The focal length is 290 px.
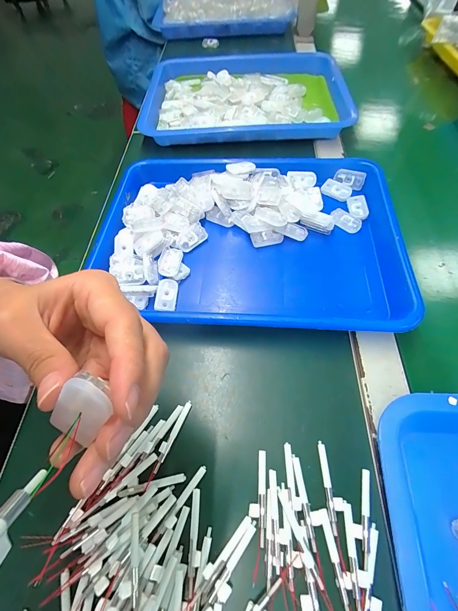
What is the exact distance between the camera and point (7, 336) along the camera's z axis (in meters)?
0.132

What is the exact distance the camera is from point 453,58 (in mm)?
590

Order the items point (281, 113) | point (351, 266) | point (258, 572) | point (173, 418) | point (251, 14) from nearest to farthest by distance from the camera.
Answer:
point (258, 572)
point (173, 418)
point (351, 266)
point (281, 113)
point (251, 14)

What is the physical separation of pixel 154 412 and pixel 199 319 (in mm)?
90

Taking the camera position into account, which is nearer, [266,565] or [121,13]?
[266,565]

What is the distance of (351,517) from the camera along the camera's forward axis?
20.9cm

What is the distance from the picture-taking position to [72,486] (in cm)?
11.0

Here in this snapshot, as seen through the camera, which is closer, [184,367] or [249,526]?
[249,526]

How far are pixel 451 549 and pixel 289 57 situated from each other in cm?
71.2

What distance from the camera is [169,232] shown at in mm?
340

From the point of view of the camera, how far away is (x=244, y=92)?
19.23 inches

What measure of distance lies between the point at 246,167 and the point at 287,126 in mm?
114

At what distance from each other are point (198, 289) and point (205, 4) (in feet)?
2.837

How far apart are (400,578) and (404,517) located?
3.5 cm

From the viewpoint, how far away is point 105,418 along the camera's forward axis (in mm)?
114

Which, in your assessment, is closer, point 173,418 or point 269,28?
point 173,418

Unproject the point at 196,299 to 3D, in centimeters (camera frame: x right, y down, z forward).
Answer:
(-3.4, -0.6, 31.3)

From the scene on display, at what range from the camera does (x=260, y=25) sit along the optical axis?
67.2cm

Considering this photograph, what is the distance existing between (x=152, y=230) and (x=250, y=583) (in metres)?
0.315

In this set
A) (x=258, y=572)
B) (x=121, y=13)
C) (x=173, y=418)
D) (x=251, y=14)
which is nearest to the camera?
(x=258, y=572)

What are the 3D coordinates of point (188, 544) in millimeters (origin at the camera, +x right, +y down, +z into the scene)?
(-29, 169, 207)

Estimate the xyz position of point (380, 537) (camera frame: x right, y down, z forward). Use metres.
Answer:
(0.106, 0.162, 0.204)

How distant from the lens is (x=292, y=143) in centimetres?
45.2
